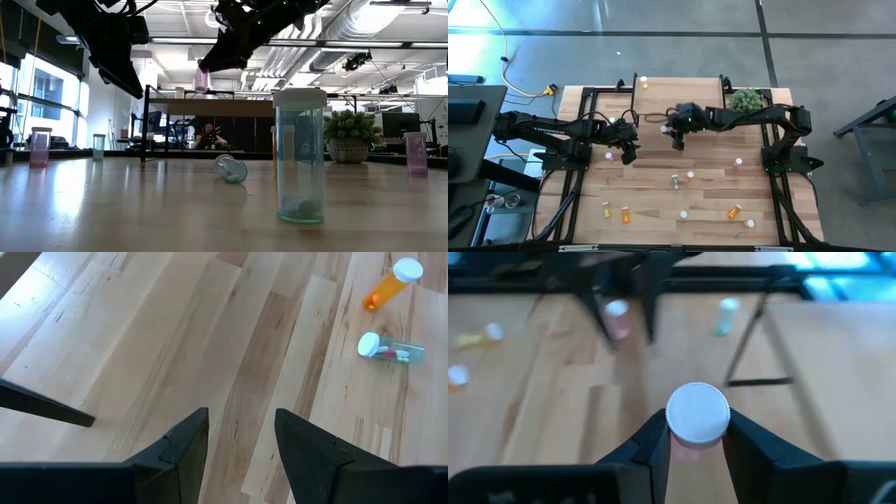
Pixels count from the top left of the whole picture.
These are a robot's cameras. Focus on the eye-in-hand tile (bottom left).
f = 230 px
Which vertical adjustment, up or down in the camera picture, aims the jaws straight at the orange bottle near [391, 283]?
Up in the wrist-cam view.
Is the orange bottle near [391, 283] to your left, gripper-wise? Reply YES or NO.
NO.
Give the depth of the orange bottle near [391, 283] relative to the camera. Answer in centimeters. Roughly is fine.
The camera is 24 cm from the orange bottle near [391, 283].
